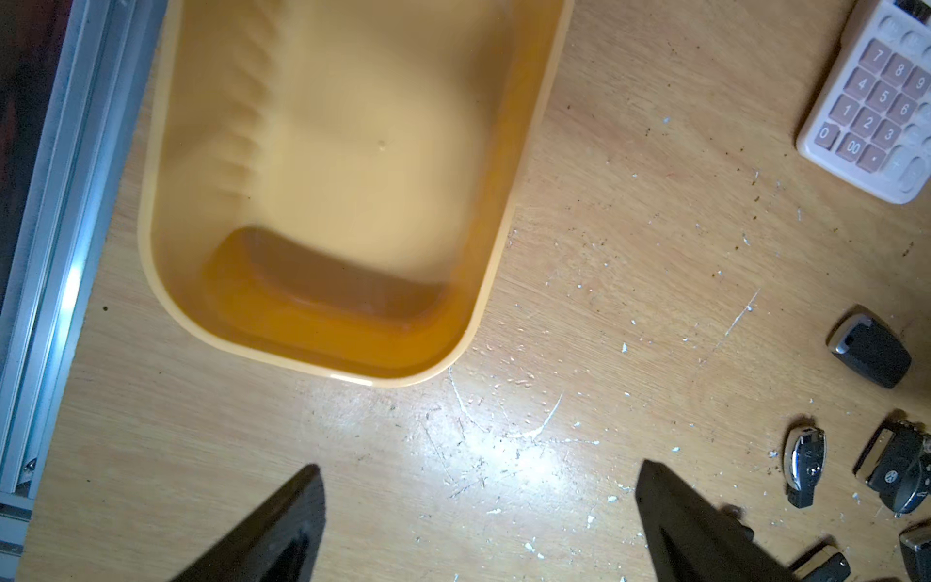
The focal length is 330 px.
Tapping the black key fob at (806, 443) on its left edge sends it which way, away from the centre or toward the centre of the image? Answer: Away from the centre.
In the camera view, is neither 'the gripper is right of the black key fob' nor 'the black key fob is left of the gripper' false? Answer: No.
